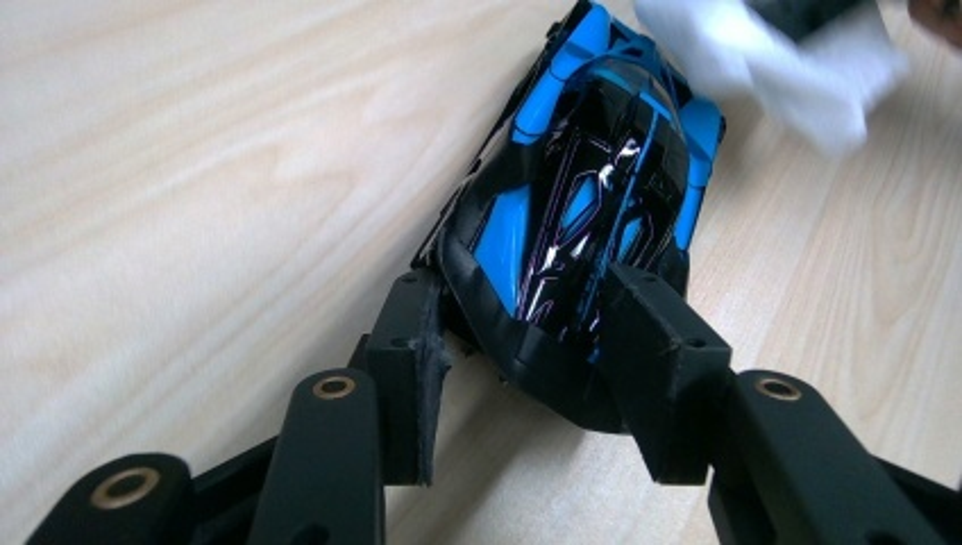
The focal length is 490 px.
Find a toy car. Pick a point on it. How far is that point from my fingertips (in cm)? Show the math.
Where the fingertips would meet: at (523, 305), depth ≈ 11.4 cm
Toy car: at (575, 200), depth ≈ 10.0 cm
Ahead = object depth − fingertip depth = 10.0 − 11.4 = -1.4 cm
Right of the fingertips ≈ 0.9 cm
Down from the fingertips ≈ -2.2 cm
Distance = √(ahead² + right² + down²) = √((-1.4)² + 0.9² + (-2.2)²) = 2.8 cm
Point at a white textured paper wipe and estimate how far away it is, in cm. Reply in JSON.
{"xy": [815, 82], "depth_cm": 13.8}
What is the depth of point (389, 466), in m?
0.073
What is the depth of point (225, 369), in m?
0.115
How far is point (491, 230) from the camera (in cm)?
9.4
